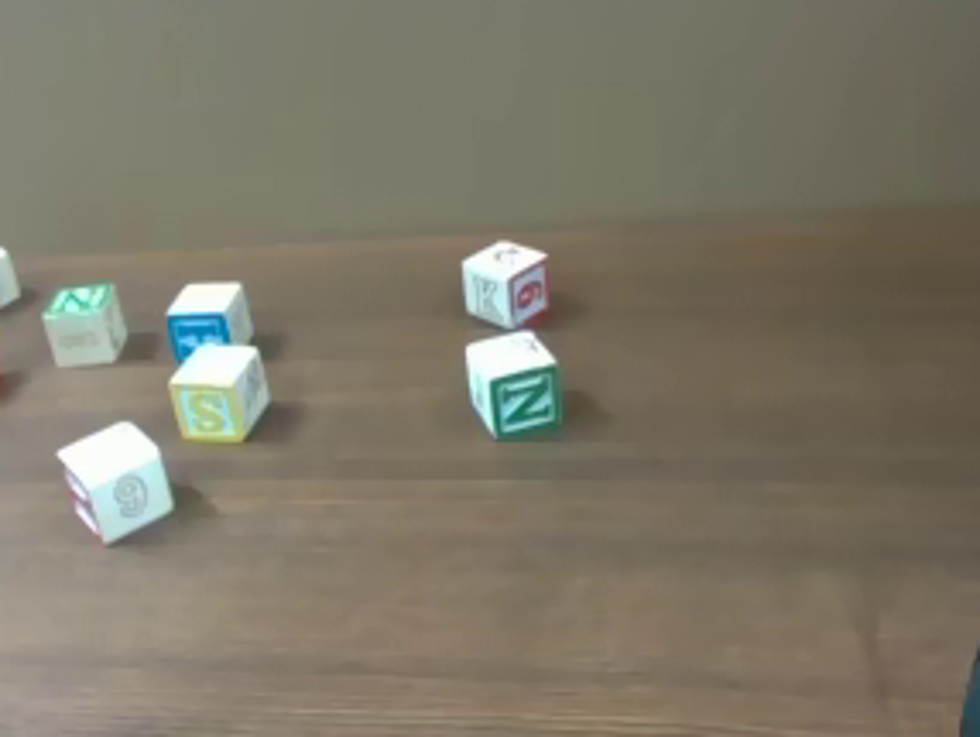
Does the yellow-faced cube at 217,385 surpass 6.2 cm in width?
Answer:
nope
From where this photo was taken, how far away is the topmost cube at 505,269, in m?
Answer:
about 0.532 m
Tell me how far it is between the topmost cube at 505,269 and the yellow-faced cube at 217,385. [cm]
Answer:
about 15.0 cm
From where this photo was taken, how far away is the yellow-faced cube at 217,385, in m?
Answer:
about 0.464 m
